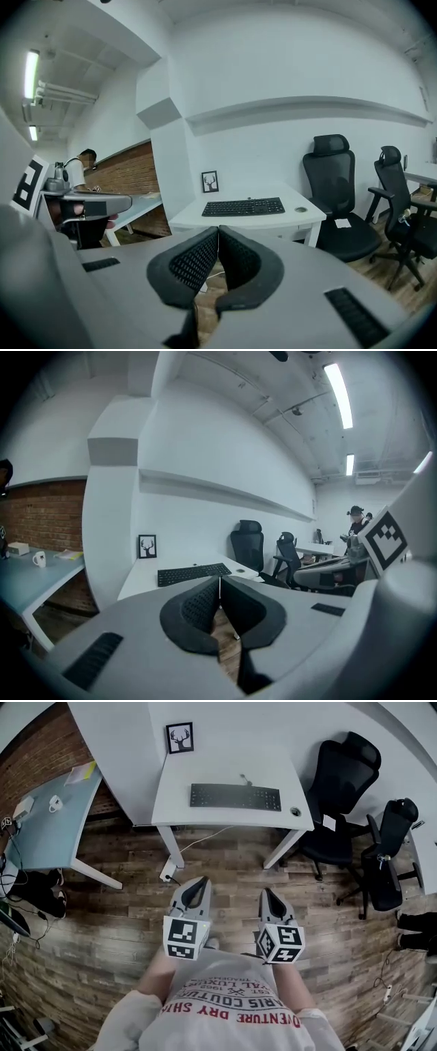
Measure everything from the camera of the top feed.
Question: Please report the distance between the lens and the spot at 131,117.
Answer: ~1108 mm

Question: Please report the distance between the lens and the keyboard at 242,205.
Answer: ~619 mm

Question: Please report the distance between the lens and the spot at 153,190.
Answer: ~1318 mm

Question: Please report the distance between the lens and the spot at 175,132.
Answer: ~922 mm

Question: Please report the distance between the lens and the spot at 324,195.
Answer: ~734 mm

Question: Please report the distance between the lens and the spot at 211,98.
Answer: ~827 mm

